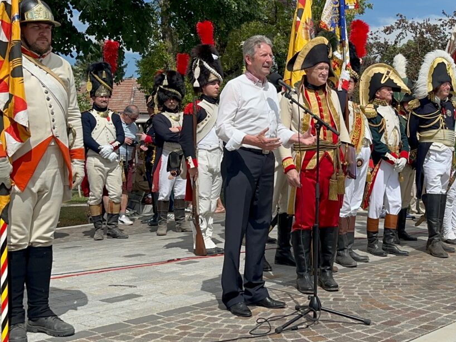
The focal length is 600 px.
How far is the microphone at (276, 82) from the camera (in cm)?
509.0
